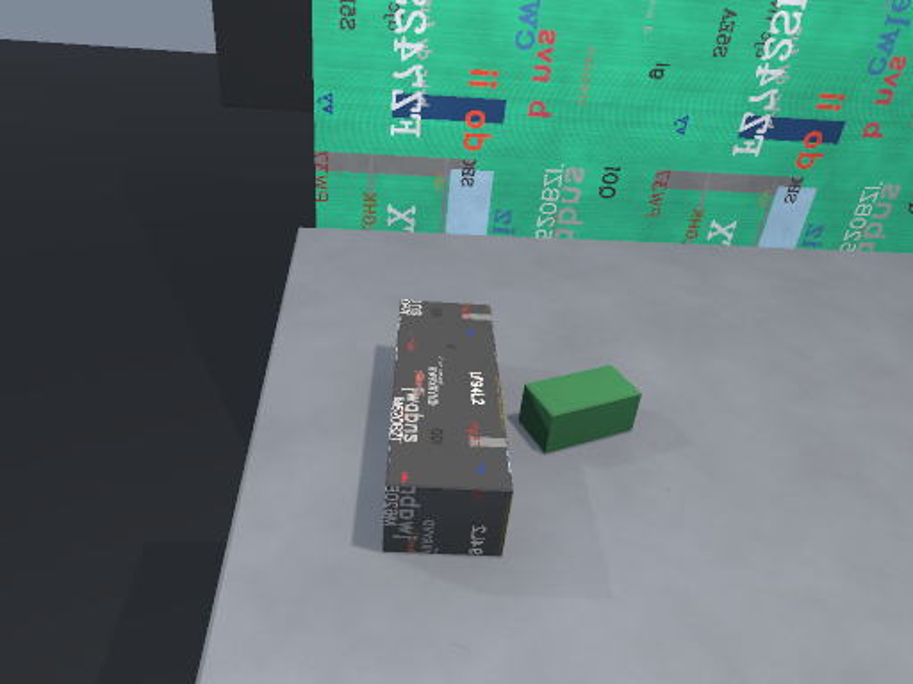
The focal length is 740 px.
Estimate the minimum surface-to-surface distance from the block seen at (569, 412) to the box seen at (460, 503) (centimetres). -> 1.5 cm
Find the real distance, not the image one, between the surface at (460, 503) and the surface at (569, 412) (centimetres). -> 8.7 cm
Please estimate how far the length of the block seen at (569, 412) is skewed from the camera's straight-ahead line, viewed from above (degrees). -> 61 degrees
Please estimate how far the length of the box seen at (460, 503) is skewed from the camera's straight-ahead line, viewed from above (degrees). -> 5 degrees
